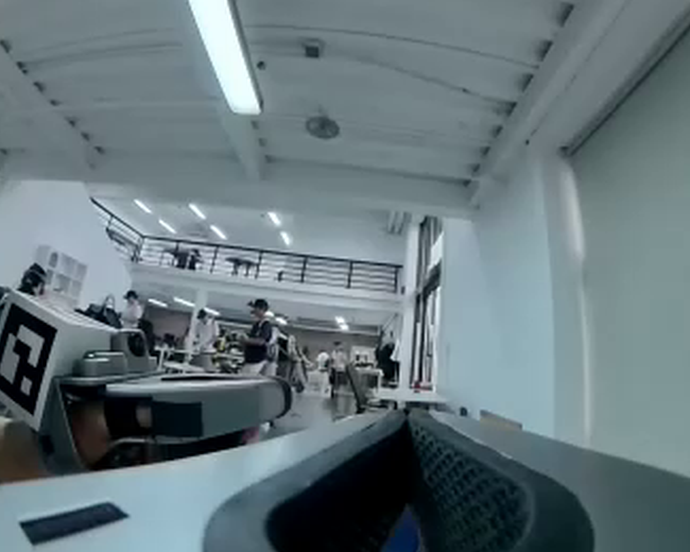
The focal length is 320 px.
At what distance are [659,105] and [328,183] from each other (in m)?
2.289

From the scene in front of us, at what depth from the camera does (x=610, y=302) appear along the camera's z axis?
43.44 inches

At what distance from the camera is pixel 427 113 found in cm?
187.5

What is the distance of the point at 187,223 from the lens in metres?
4.131

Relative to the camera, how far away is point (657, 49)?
732mm

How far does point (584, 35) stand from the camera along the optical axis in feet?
2.986

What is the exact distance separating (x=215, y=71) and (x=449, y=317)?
2.834 metres

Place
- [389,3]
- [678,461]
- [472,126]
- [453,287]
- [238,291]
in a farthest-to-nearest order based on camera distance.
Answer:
[238,291] → [453,287] → [472,126] → [389,3] → [678,461]

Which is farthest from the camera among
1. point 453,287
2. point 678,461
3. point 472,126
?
point 453,287

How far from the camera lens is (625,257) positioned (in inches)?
40.40

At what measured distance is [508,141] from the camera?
5.748 ft

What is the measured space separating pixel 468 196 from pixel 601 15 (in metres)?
1.782

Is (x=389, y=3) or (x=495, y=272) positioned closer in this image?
(x=389, y=3)

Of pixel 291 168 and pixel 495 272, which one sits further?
pixel 291 168

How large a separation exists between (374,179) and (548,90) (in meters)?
1.557

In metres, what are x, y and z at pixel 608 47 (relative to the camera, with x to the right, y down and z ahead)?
(1.085, -0.997, 0.888)

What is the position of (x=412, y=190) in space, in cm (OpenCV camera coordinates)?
(55.5, -72.3, 257.1)

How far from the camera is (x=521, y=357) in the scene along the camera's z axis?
61.32 inches

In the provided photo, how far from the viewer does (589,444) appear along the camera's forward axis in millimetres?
1105

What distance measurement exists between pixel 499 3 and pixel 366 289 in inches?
132.64

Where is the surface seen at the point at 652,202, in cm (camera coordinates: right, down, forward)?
(118.1, -28.2, 87.1)

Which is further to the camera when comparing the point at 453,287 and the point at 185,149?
the point at 453,287

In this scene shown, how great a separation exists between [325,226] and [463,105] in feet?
8.052
